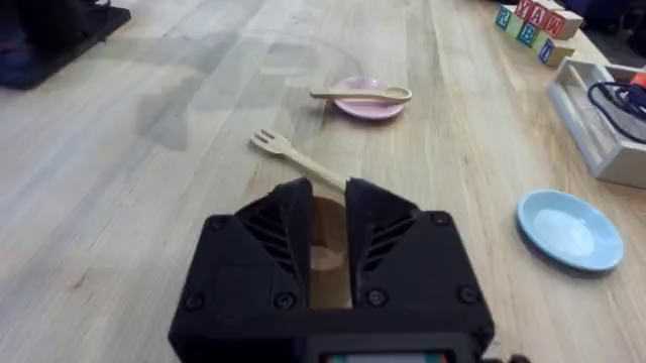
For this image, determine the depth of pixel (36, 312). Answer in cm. 21.2
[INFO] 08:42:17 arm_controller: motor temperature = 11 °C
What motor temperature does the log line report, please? 11 °C
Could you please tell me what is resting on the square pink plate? The pink plate is actually round, and a wooden spoon is resting on it.
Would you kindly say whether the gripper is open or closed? The gripper is open, with a gap between its two black fingers.
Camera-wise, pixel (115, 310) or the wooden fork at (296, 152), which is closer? pixel (115, 310)
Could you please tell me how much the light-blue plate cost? I can't tell its price from the photo.
